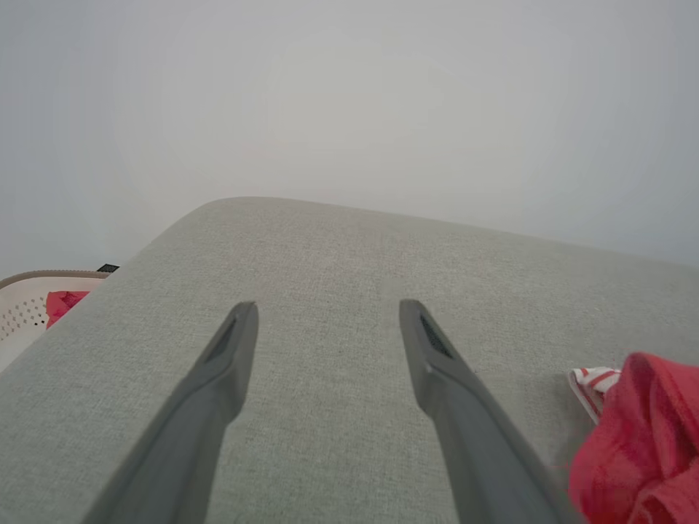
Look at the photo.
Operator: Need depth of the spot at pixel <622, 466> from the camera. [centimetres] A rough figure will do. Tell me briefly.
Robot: The depth of the spot at pixel <622, 466> is 18 centimetres.
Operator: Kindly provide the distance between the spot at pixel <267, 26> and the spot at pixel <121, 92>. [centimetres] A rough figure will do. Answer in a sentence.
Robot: The estimated distance from the spot at pixel <121, 92> to the spot at pixel <267, 26> is 32 centimetres.
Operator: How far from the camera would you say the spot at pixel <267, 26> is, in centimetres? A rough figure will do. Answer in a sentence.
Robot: The spot at pixel <267, 26> lies at roughly 55 centimetres from the camera.
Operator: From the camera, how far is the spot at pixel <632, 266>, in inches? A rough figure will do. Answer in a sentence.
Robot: The spot at pixel <632, 266> is at a depth of 16 inches.
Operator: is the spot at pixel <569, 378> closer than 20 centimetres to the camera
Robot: no
